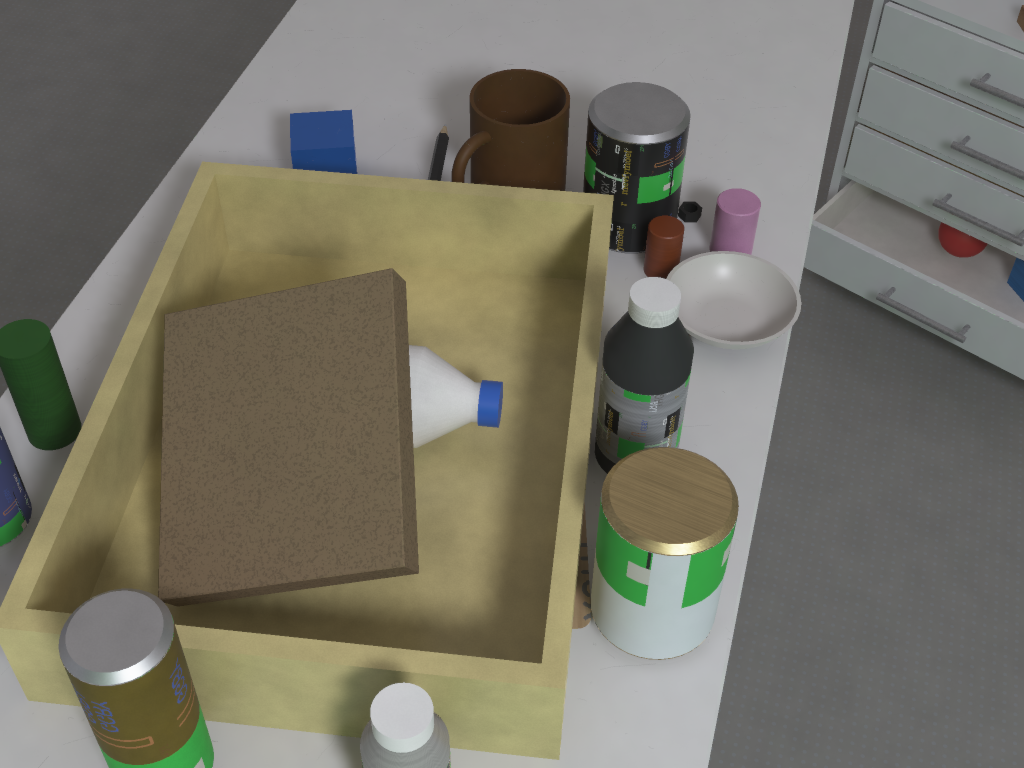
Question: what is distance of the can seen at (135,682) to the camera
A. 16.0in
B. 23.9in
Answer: B.

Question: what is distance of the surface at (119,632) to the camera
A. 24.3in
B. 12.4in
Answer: A.

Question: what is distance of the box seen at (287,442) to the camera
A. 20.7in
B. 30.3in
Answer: B.

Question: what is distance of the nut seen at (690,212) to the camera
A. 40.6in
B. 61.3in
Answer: A.

